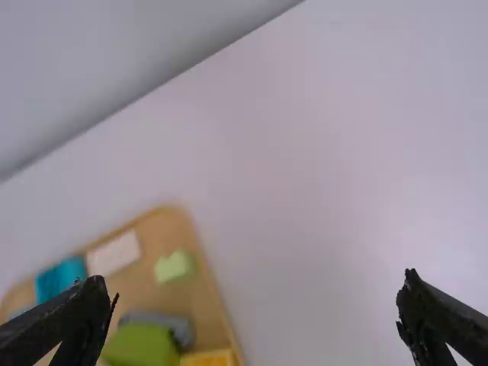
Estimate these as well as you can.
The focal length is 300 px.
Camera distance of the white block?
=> Roughly 338 mm
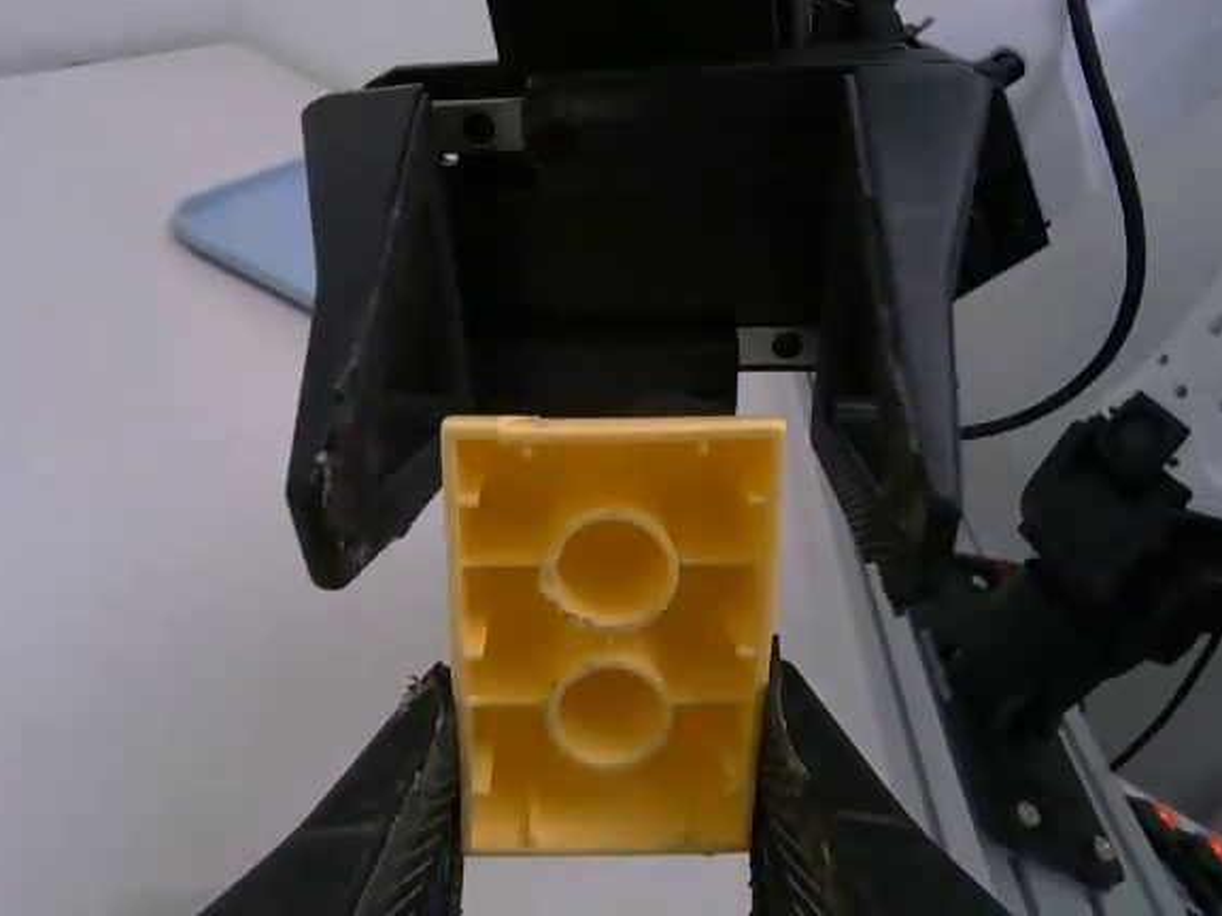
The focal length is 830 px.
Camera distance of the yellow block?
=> Roughly 78 mm
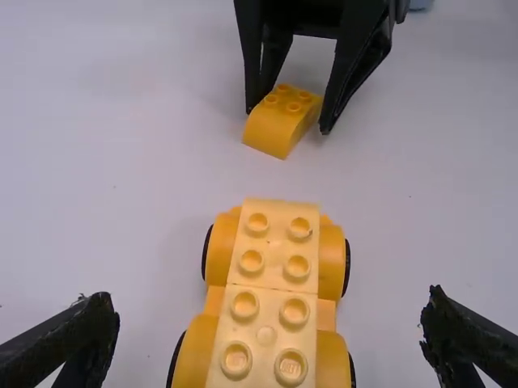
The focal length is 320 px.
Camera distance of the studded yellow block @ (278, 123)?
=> Roughly 196 mm
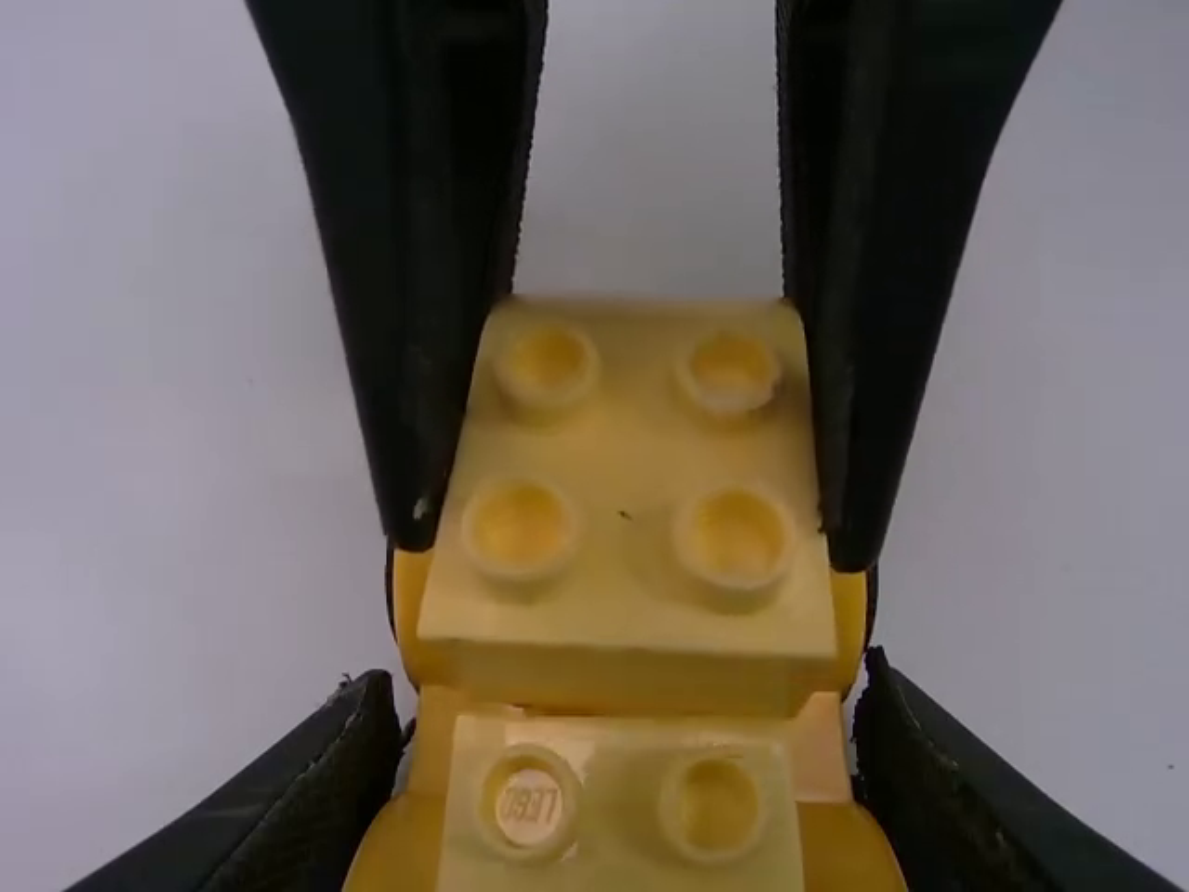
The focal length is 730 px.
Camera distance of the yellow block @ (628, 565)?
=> Roughly 63 mm
